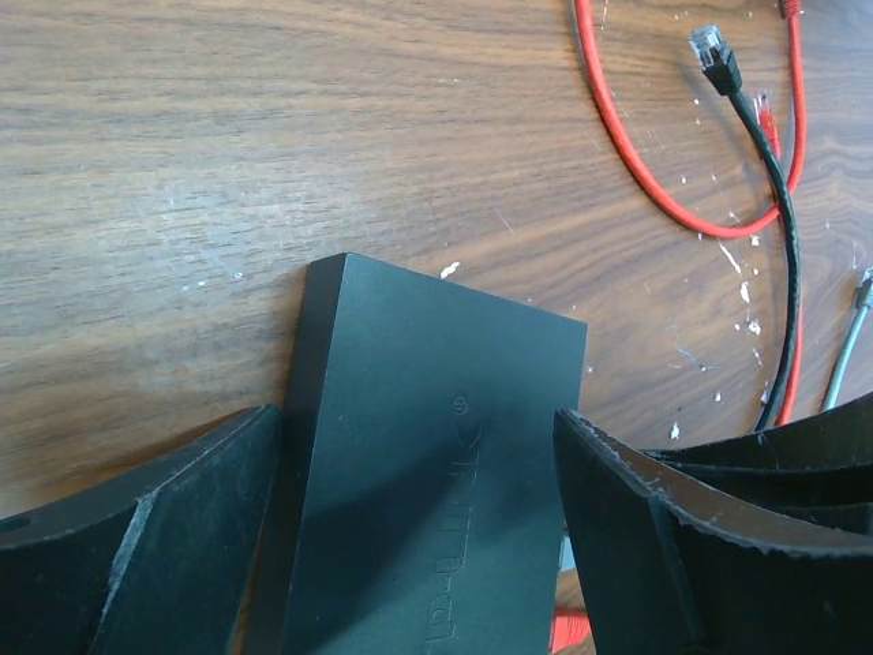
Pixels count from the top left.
Input: How distant is the plug located at x=711, y=48 from the gripper fingertips? Answer in cm.
Output: 25.1
